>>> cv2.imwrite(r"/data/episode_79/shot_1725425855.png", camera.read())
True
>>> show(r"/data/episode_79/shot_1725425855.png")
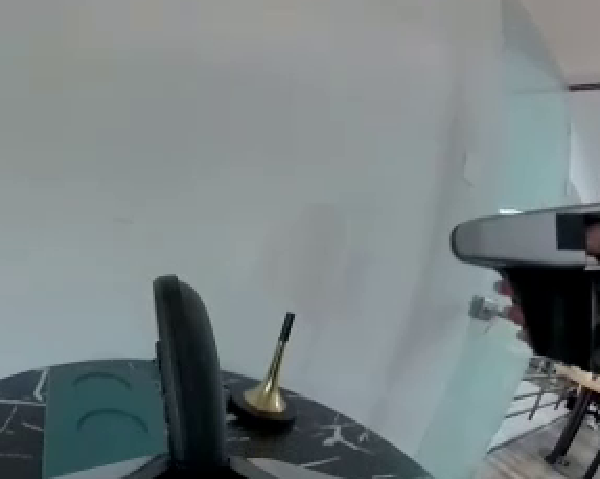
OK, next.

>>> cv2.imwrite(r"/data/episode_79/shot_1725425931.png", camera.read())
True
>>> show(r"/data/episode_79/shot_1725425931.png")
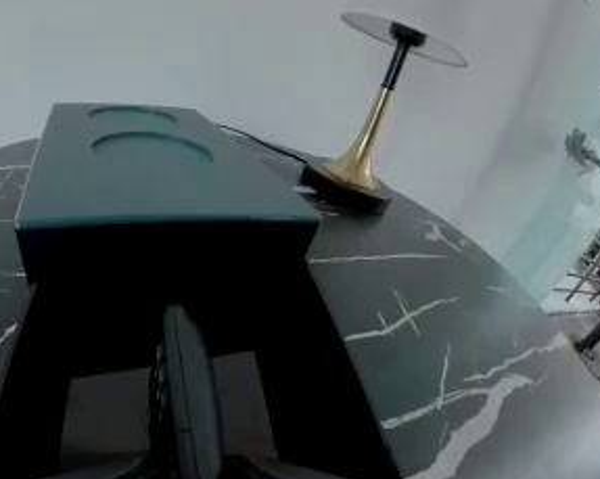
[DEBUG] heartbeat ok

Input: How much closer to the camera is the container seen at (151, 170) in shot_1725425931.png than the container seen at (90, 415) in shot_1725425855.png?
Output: 3.9 in
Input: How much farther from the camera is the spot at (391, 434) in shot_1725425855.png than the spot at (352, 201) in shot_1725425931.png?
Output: 26.4 in
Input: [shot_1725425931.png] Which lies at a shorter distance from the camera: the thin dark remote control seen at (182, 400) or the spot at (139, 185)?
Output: The thin dark remote control seen at (182, 400)
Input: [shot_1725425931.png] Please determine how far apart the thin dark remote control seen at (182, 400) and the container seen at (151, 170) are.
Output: 5.2 in
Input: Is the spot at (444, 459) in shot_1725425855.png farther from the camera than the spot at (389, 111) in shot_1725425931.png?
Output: Yes
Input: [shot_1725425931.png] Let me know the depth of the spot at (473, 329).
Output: 11.6 in
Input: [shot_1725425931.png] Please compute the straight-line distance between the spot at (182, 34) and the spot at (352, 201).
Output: 13.9 in
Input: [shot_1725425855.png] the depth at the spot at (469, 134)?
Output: 43.3 in
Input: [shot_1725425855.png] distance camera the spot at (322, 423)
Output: 21.7 in
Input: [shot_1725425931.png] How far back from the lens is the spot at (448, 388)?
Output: 8.3 in
